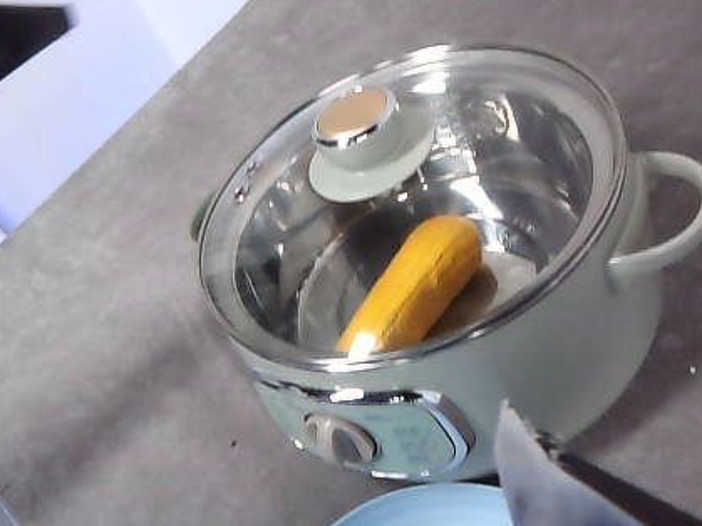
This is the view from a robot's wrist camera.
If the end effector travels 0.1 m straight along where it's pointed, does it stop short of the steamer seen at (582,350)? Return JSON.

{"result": true}

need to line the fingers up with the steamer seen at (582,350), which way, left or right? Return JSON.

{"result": "right"}

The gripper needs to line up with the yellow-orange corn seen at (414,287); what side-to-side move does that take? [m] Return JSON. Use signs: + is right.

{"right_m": 0.098}

